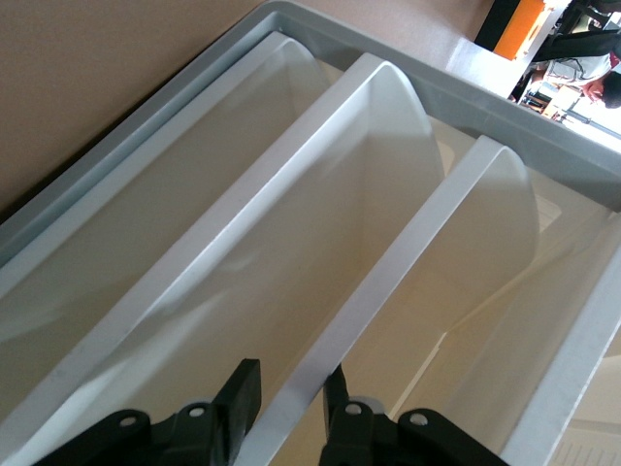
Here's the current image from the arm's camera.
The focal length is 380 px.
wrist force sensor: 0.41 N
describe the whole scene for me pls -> A black two-finger gripper is reaching over a pale plastic bin with curved-top dividers and a grey rim, with one divider between its fingers. The bin sits by a plain brownish surface. In the top right corner there's a cluttered background with something orange and what looks like a person.
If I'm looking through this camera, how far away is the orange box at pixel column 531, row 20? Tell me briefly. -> 0.517 m or so.
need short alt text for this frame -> Robot gripper straddling a white divider in a compartmented plastic bin.
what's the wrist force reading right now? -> The wrist force sensor reads 0.41 N.
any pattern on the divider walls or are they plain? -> Plain and smooth, no pattern
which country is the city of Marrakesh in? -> Morocco
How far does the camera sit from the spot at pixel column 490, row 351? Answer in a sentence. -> I'd estimate 0.203 m.
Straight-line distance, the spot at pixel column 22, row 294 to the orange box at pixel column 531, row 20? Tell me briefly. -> approx 0.644 m
